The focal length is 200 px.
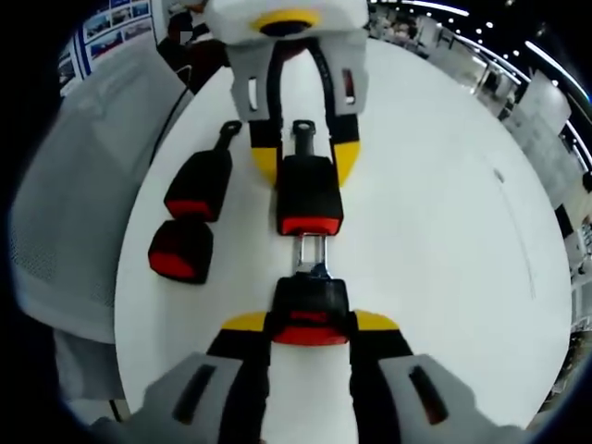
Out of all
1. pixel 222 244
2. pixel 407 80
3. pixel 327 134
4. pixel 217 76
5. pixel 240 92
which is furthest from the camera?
pixel 407 80

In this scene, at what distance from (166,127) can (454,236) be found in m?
0.460

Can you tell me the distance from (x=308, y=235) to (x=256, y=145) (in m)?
0.083

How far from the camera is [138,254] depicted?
145mm

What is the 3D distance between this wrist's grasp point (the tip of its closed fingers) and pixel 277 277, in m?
0.039

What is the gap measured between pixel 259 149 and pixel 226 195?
61mm

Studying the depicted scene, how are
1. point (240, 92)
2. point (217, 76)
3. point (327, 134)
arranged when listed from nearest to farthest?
1. point (240, 92)
2. point (327, 134)
3. point (217, 76)

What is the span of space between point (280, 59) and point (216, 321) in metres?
0.204

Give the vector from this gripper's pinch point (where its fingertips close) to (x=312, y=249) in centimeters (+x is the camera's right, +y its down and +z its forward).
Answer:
(0.4, -4.3, 3.2)

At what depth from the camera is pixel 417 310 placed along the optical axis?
0.136 metres

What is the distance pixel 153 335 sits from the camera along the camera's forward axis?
4.49 inches

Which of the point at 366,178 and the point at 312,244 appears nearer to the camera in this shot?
the point at 312,244

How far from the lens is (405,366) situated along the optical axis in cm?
5.0

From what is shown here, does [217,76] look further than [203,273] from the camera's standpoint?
Yes

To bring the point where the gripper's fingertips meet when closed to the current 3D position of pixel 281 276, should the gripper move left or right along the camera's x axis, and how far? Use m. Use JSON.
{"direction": "left", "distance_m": 0.020}

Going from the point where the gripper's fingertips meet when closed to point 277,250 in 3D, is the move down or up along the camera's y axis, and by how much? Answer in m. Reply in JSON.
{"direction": "up", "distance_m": 0.043}

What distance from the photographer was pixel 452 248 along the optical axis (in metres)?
0.164

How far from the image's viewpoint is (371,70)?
1.284ft

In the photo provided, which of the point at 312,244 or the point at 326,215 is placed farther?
the point at 312,244

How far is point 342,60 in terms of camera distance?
9.2 centimetres

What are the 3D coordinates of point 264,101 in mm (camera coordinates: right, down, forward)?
(-27, -89, 116)

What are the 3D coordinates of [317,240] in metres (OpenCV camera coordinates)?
(0.013, 0.012, 0.160)

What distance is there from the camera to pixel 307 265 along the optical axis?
146 millimetres

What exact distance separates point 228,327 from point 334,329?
0.063 metres

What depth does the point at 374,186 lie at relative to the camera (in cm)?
19.1

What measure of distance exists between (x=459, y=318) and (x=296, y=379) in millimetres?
162

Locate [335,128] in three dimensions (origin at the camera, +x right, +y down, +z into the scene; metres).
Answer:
(0.024, -0.072, 0.129)
